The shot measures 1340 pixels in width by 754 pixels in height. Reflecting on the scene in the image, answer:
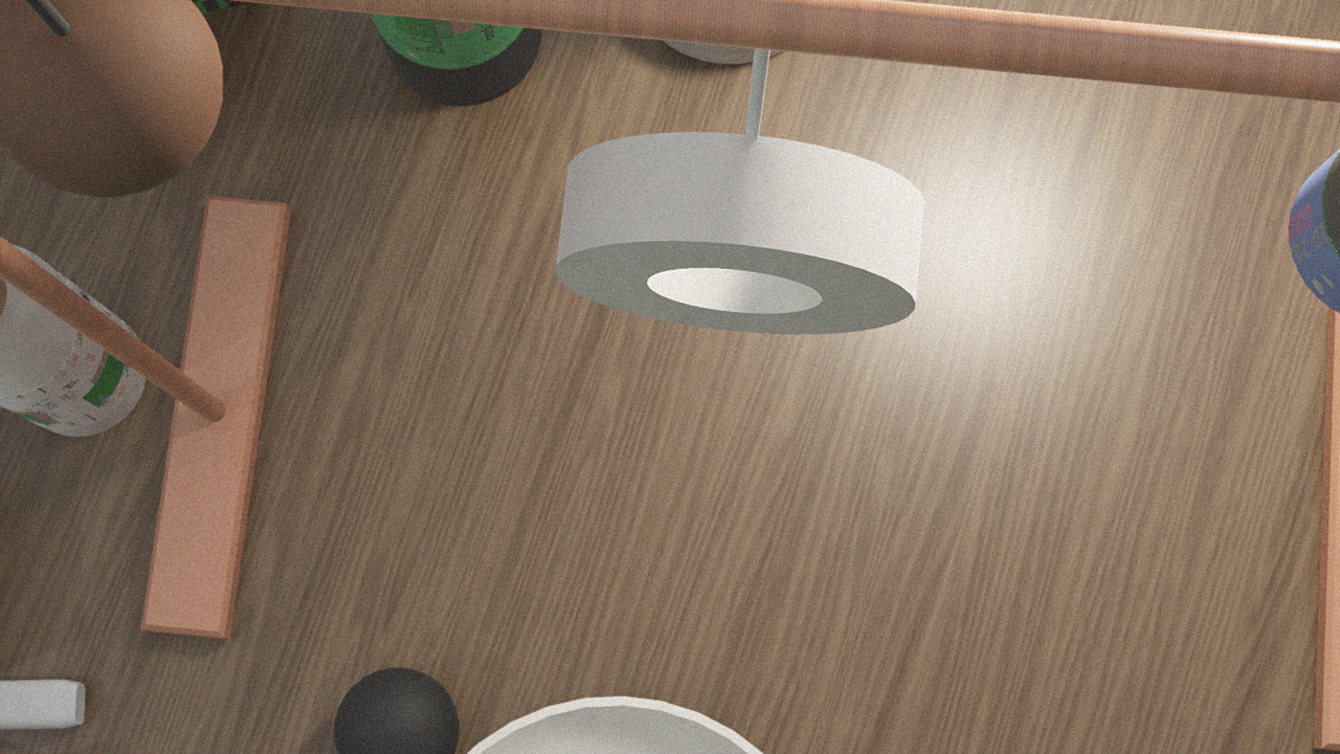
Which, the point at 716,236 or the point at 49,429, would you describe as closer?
the point at 716,236

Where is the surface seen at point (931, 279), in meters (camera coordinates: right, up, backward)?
(0.097, 0.036, -0.695)

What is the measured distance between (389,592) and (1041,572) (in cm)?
23.5

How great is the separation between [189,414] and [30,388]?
7.8 centimetres

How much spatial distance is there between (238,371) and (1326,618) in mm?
397

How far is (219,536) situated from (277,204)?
0.124 m

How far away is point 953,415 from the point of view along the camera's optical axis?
68.5cm

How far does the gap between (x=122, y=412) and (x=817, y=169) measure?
43.2 cm

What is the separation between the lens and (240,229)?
0.687 meters

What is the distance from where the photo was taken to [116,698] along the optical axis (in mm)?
666

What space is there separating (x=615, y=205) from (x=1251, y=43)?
109mm

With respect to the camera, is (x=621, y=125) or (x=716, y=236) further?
(x=621, y=125)

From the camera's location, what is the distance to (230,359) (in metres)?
0.678

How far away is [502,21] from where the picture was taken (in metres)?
0.262

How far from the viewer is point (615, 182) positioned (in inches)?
12.61

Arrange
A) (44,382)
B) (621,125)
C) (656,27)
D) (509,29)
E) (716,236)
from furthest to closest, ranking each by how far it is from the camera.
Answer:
(621,125)
(509,29)
(44,382)
(716,236)
(656,27)

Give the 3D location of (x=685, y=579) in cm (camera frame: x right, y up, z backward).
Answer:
(0.6, -7.3, -67.4)

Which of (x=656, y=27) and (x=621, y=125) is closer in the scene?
(x=656, y=27)

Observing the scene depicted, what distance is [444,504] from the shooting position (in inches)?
26.74

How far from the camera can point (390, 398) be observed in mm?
687

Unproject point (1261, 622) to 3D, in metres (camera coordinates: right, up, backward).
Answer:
(0.211, -0.088, -0.670)

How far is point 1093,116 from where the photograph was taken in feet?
2.318

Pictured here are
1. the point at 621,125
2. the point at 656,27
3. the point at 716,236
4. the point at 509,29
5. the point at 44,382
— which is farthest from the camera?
the point at 621,125
